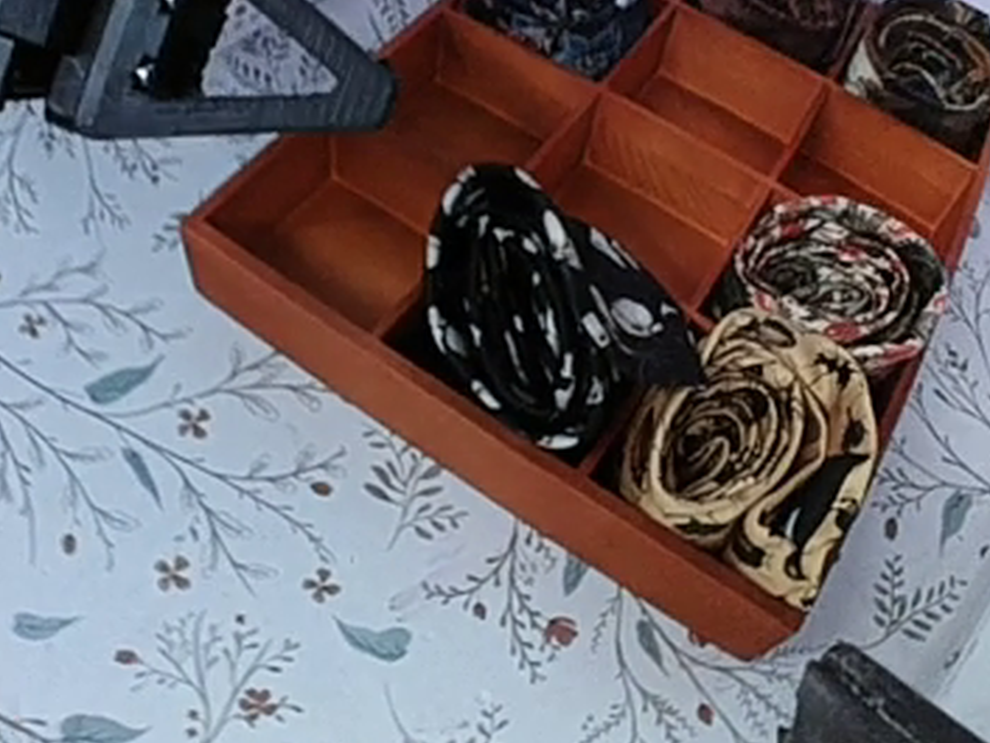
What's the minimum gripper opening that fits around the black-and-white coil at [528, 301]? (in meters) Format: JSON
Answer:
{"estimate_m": 0.088}
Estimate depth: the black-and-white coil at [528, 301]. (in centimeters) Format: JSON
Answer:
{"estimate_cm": 32.8}
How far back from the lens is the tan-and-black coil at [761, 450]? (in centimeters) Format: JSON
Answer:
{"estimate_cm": 30.0}
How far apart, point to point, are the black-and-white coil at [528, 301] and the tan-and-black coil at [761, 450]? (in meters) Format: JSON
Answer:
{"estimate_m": 0.096}
